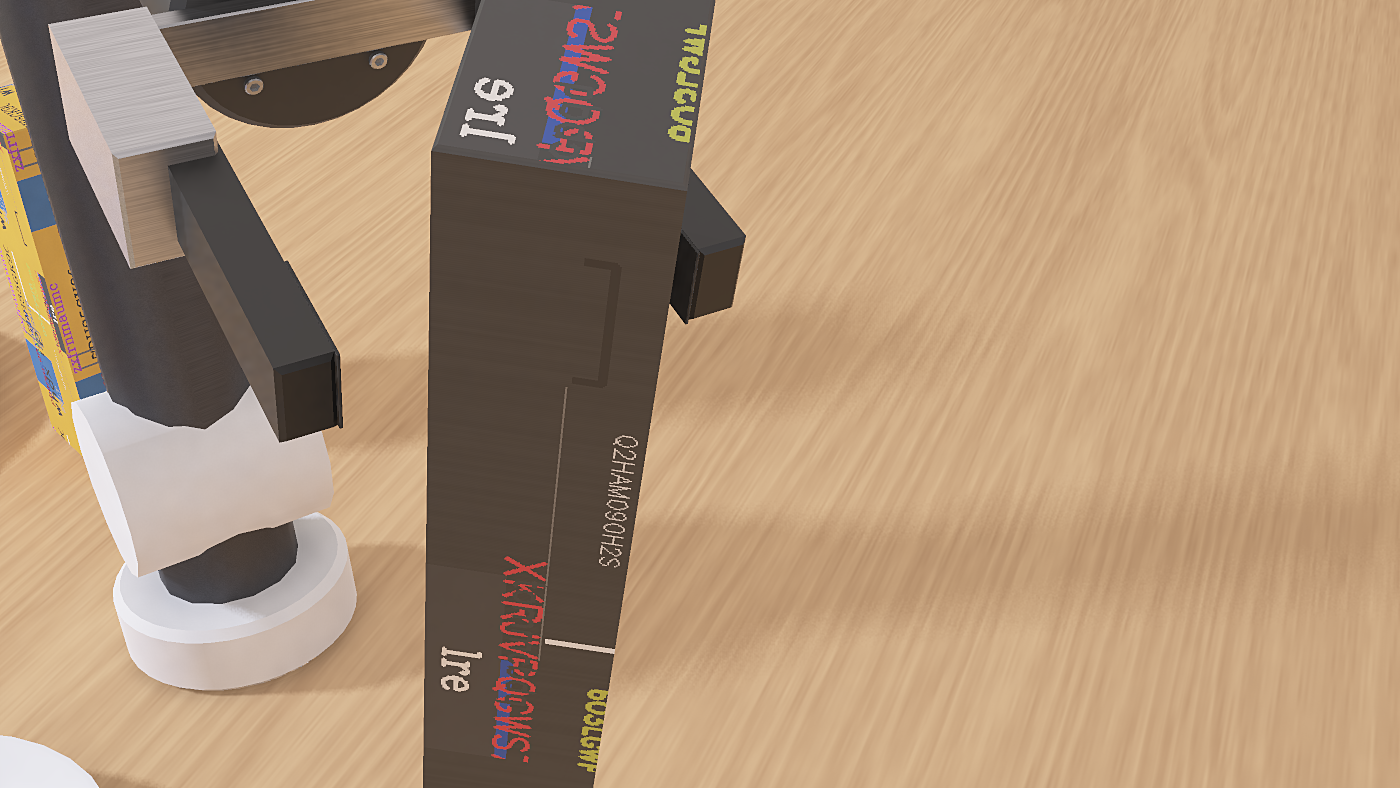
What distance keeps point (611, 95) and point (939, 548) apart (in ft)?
1.908

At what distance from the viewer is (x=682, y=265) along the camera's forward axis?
1.203 feet

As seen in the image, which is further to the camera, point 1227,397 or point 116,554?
point 1227,397

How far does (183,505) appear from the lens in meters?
0.698

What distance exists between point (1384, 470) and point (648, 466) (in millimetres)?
382

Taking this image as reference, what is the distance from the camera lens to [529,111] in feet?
0.818

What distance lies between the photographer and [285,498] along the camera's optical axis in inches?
28.56

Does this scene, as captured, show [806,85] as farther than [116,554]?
Yes

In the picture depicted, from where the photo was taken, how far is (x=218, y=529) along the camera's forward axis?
2.345 feet

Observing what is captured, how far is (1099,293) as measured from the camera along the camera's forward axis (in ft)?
3.356

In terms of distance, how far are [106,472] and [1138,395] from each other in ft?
1.791

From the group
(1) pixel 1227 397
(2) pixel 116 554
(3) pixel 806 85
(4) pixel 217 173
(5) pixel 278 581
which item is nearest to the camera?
(4) pixel 217 173

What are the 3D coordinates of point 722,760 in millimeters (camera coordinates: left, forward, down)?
(-9, 690, 154)

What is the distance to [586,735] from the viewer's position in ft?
1.148

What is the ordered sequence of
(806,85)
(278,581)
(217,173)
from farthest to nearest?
(806,85) > (278,581) > (217,173)

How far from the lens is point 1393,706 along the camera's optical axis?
697 mm

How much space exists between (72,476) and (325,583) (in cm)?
23.3

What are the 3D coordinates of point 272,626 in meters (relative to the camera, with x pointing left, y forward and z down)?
(0.191, 0.733, 0.104)

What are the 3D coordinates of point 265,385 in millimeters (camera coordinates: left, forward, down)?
(87, 330, -2)

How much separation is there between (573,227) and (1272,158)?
40.87 inches

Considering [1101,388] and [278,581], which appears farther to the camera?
[1101,388]

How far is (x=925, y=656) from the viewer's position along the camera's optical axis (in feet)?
2.428

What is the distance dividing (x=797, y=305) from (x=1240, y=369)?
0.877ft
